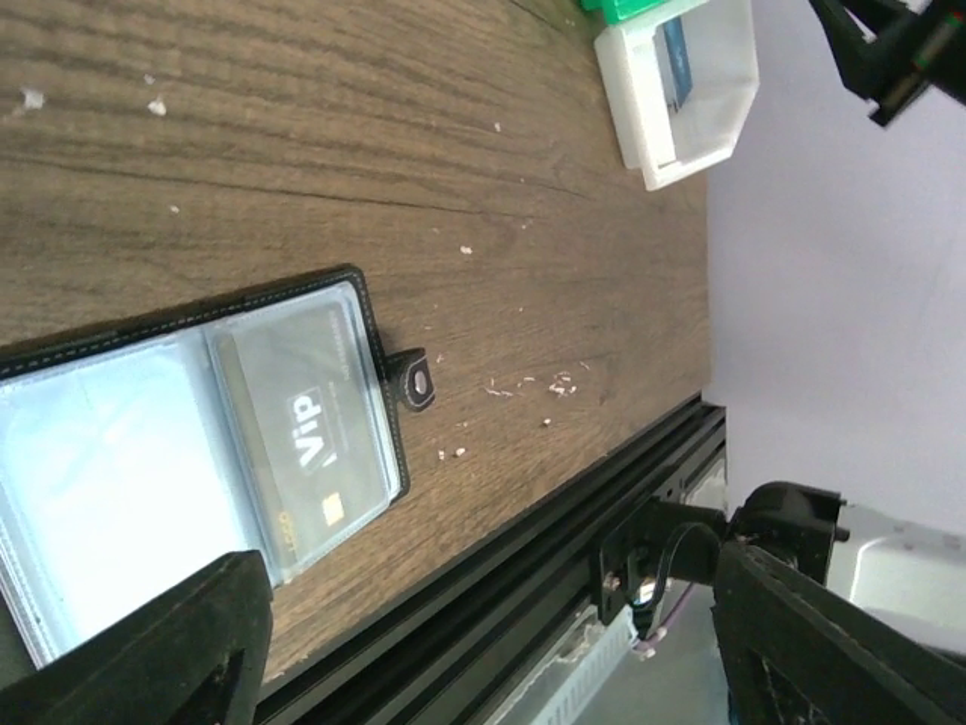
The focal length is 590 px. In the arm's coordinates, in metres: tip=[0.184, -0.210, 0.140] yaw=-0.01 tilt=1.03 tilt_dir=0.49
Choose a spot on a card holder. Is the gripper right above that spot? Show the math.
Card holder: pixel (138, 455)
Going straight down, the gripper lands at: (133, 490)
Gap right in the image ≈ 0.001 m
Gap up in the image ≈ 0.010 m
Image right, in the arm's axes = (cos(yaw), sin(yaw)) = (cos(-0.01), sin(-0.01)) = (1.000, -0.010)
Image up, in the arm's axes = (-sin(yaw), cos(yaw)) = (0.010, 1.000)
Move = gap right * image right + gap up * image up = 0.001 * (1.000, -0.010) + 0.010 * (0.010, 1.000) = (0.001, 0.010) m
New position = tip + move = (0.184, -0.210) + (0.001, 0.010) = (0.185, -0.200) m
Length of the move = sqrt(0.001^2 + 0.010^2) = 0.010 m
Lined up (within 0.02 m)? 0.010 < 0.02, so yes
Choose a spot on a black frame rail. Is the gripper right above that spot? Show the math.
Black frame rail: pixel (574, 546)
Going straight down, the gripper lands at: (133, 490)
Gap right in the image ≈ 0.296 m
Gap up in the image ≈ -0.096 m
Image right, in the arm's axes = (cos(yaw), sin(yaw)) = (cos(-0.01), sin(-0.01)) = (1.000, -0.010)
Image up, in the arm's axes = (-sin(yaw), cos(yaw)) = (0.010, 1.000)
Move = gap right * image right + gap up * image up = 0.296 * (1.000, -0.010) + (-0.096) * (0.010, 1.000) = (0.295, -0.099) m
New position = tip + move = (0.184, -0.210) + (0.295, -0.099) = (0.479, -0.309) m
Length of the move = sqrt(0.295^2 + (-0.099)^2) = 0.311 m
Lined up (within 0.02 m)? 0.311 >= 0.02, so no
